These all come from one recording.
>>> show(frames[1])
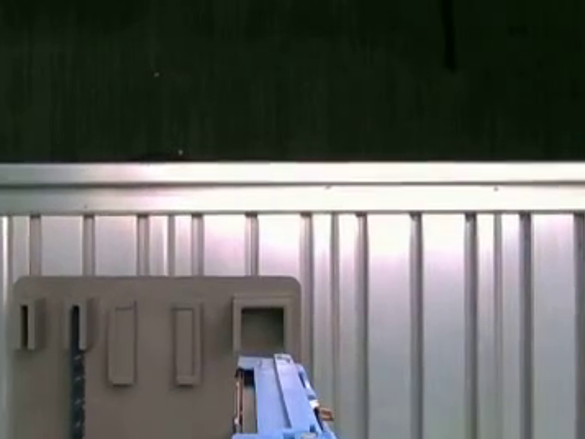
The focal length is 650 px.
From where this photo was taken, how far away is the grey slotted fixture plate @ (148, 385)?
Roughly 45.1 cm
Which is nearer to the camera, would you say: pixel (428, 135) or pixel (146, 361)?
Pixel (146, 361)
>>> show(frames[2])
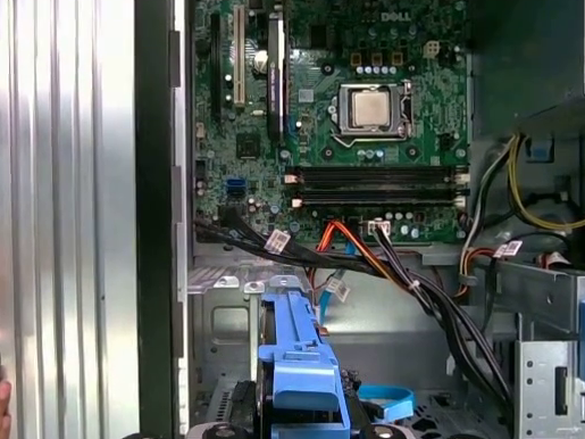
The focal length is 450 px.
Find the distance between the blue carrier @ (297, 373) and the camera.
Roughly 12.7 cm
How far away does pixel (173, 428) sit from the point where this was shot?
Roughly 24.7 cm
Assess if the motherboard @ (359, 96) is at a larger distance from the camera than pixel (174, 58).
Yes
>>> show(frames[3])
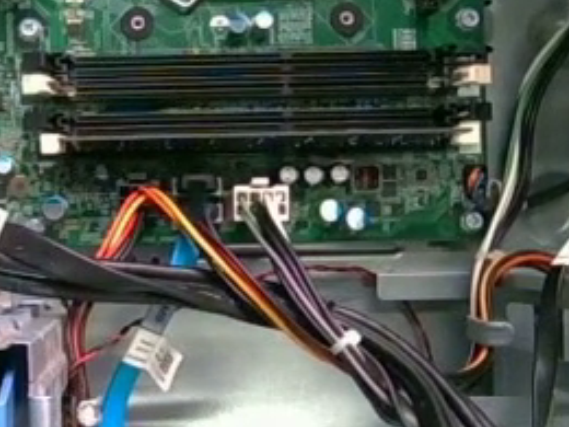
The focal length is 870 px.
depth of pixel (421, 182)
Roughly 32.9 cm
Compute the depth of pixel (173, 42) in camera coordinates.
Roughly 31.5 cm
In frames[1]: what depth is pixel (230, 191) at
Roughly 47.2 cm
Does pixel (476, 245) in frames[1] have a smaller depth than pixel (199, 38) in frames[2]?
No
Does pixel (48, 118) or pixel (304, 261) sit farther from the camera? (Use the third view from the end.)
Pixel (48, 118)
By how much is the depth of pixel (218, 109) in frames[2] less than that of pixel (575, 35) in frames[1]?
95.0 cm
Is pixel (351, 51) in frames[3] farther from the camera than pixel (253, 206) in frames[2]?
No
